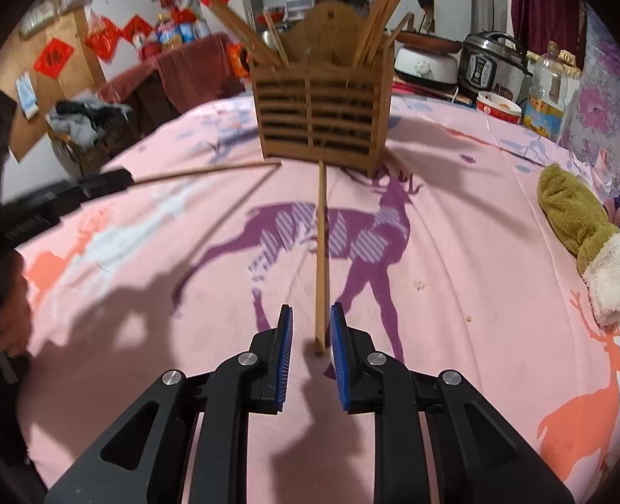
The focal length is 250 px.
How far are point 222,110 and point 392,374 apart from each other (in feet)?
2.004

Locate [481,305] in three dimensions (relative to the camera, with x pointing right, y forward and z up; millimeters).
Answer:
(116, 136, -37)

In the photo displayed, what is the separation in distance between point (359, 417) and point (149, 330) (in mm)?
146

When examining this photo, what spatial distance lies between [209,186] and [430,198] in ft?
0.755

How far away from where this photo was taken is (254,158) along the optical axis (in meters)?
0.292

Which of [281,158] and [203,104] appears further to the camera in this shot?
[203,104]

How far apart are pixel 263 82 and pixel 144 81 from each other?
171.4cm

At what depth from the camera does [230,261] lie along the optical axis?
0.179m

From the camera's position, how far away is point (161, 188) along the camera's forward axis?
0.266 m

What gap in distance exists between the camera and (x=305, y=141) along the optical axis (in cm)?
25.7

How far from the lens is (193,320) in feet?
0.485

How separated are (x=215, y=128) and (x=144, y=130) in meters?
2.105

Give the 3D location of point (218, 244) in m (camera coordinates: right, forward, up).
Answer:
(-0.074, 0.192, 0.006)

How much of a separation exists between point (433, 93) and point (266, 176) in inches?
28.17

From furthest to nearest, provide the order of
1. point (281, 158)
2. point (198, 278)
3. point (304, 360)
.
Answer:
point (281, 158), point (198, 278), point (304, 360)

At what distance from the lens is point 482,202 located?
207 mm

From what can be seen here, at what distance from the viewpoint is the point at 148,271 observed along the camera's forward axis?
17.7 cm

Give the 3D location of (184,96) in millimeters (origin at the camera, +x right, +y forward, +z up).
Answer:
(-901, 1345, 1111)

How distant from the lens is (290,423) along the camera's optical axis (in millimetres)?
104

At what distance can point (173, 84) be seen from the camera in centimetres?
119.5

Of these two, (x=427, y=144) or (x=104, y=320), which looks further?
(x=427, y=144)

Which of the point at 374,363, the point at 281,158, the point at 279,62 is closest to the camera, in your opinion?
the point at 374,363

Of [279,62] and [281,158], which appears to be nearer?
[279,62]
